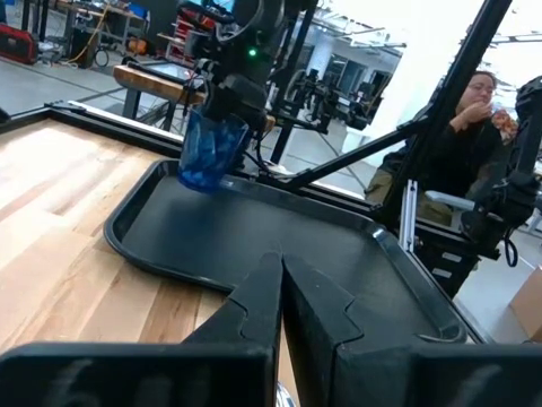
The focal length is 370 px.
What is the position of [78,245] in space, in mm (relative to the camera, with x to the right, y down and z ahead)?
(-205, 45, 376)

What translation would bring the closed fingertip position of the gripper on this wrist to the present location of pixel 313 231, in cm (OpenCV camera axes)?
(6.8, 2.8, 52.9)

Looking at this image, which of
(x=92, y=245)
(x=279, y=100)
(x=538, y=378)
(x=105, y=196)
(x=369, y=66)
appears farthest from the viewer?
(x=369, y=66)

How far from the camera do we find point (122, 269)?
367 mm

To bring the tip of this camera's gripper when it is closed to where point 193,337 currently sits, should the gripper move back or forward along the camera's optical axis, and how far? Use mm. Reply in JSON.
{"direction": "back", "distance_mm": 51}

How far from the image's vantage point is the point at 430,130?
736mm

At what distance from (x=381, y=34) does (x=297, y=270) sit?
5195 mm

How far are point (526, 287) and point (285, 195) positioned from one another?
307.1cm

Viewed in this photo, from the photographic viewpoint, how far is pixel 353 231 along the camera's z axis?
27.82 inches

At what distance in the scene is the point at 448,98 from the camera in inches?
28.15

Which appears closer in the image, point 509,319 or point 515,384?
point 515,384

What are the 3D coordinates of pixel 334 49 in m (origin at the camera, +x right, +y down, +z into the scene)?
(0.794, -1.935, 4.644)

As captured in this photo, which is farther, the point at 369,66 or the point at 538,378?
the point at 369,66

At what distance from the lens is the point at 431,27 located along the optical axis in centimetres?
454.2

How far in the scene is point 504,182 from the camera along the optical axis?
79.9cm

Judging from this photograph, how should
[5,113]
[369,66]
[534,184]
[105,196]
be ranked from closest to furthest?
1. [105,196]
2. [5,113]
3. [534,184]
4. [369,66]

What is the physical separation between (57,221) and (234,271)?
212mm

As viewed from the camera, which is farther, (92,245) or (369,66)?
(369,66)

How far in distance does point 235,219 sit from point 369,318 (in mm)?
507

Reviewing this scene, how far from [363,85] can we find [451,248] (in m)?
4.257

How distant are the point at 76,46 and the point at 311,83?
436.6 centimetres

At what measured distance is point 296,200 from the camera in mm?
701

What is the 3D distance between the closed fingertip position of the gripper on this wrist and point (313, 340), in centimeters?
3.7

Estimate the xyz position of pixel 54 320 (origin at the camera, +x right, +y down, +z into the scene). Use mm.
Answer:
(-174, 94, 282)

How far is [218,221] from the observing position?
54.9 centimetres

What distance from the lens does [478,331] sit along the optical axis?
491 mm

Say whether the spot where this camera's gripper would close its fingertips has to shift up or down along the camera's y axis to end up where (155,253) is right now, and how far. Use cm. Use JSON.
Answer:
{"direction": "down", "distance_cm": 3.8}
